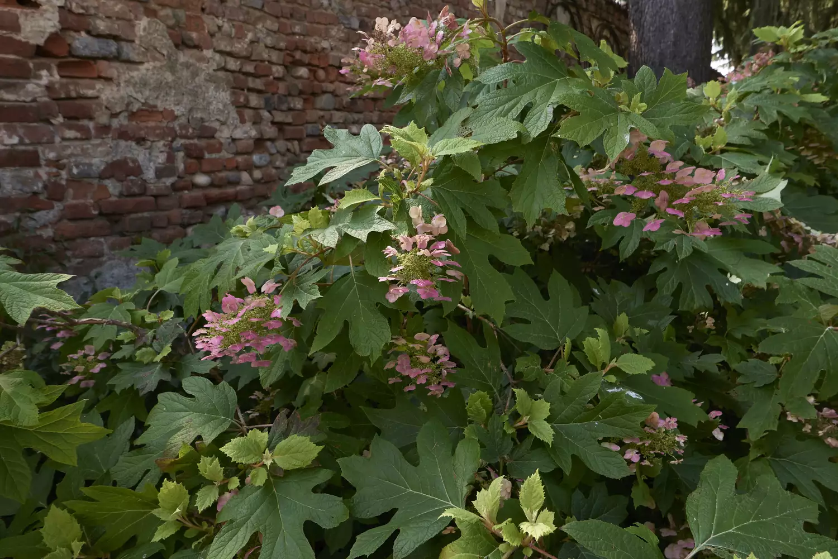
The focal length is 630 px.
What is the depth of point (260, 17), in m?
2.591
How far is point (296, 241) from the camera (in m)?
0.917
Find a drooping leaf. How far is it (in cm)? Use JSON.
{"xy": [591, 425], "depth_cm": 87.5}
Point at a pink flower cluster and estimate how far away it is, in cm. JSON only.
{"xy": [674, 192], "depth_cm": 100.4}
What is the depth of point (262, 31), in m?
2.614
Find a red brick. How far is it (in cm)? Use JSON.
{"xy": [127, 205], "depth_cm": 219.6}
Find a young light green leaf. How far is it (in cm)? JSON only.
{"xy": [340, 155], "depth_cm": 95.2}
